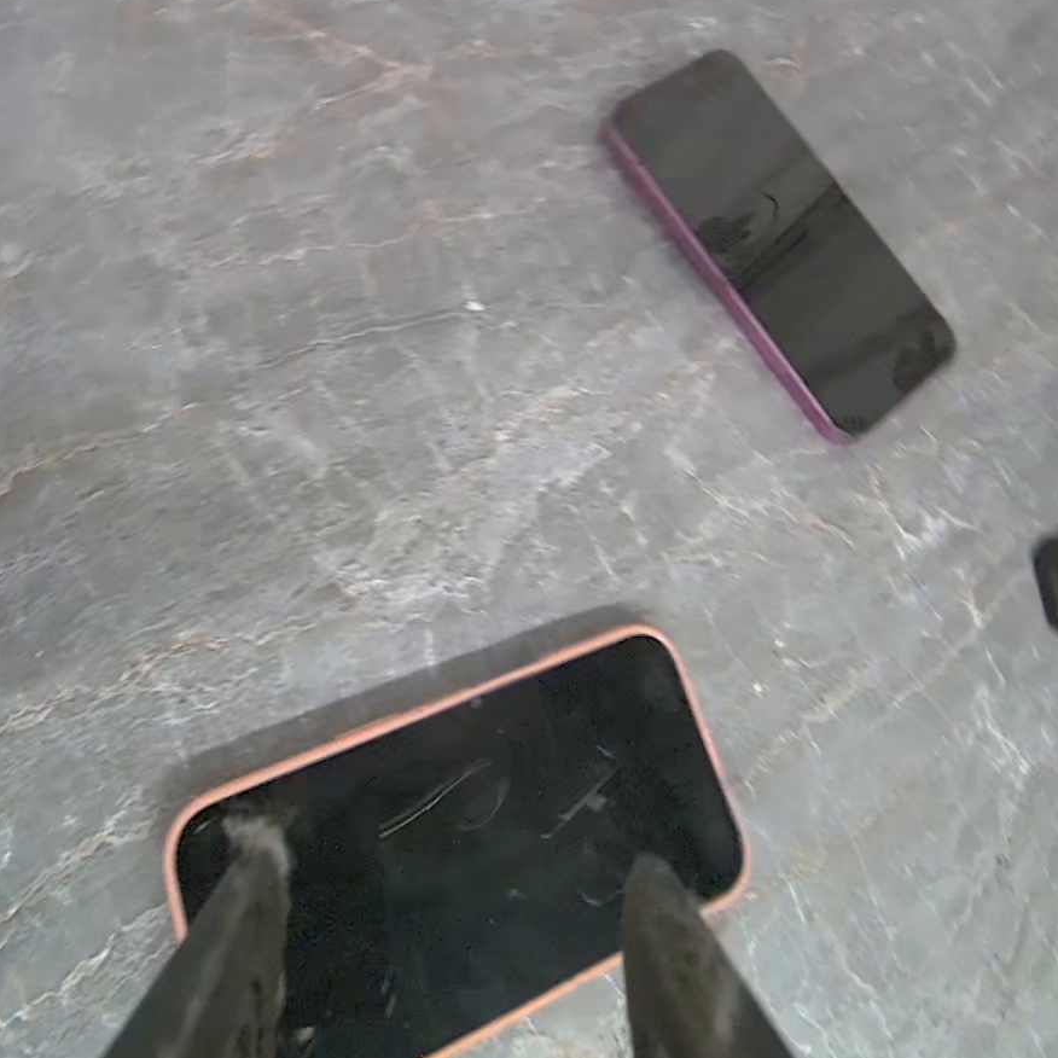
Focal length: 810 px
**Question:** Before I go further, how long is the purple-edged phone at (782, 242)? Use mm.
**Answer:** I'd put the purple-edged phone at (782, 242) at 144 mm.

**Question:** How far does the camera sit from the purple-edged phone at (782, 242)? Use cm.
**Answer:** Roughly 30.0 cm.

